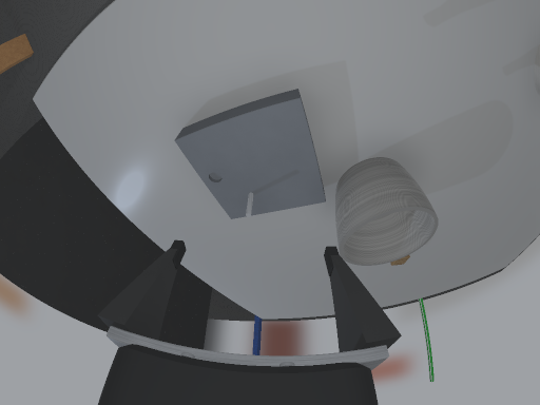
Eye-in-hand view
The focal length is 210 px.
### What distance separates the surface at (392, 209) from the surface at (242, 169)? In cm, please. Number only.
13

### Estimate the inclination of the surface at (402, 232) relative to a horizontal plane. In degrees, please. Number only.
86

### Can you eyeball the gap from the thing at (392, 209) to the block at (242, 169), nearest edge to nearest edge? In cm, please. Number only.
1

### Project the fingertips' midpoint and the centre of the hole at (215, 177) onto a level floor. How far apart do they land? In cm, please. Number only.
5

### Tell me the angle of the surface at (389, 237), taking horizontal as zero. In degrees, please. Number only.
86

